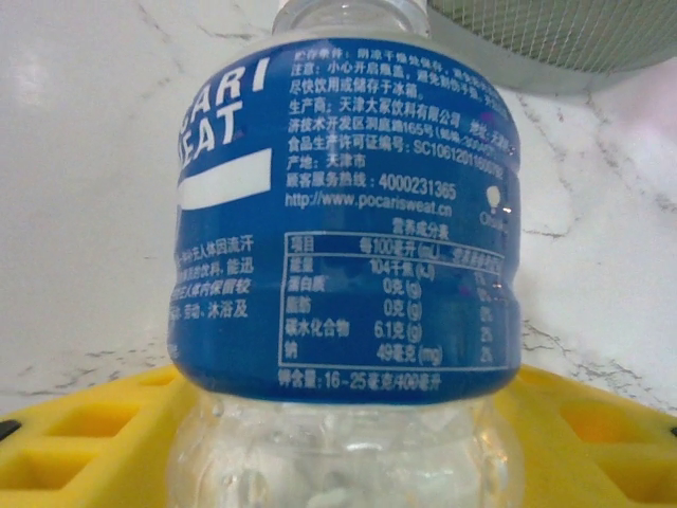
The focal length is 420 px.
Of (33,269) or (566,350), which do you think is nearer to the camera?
(33,269)

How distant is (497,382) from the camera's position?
6.7 cm

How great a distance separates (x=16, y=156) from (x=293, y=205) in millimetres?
92

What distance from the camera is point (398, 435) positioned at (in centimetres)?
6.4

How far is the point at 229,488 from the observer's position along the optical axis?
64 millimetres

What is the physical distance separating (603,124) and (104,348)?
199 millimetres

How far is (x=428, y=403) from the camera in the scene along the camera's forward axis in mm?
60

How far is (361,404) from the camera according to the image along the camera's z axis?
5.7 centimetres

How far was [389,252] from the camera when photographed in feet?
0.200

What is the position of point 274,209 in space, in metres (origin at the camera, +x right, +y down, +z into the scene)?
(-0.009, -0.007, 0.063)

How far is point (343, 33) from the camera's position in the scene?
66 mm

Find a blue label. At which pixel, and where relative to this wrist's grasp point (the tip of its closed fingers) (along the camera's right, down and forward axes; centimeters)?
(344, 222), offset (0.0, -3.4, -3.4)

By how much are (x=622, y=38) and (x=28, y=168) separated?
17.9cm

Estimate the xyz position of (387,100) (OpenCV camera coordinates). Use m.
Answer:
(0.008, -0.024, 0.064)

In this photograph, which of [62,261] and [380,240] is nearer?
[380,240]

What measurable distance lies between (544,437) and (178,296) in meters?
0.063

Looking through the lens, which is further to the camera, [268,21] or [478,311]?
[268,21]

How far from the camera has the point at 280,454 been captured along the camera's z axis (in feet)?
0.207
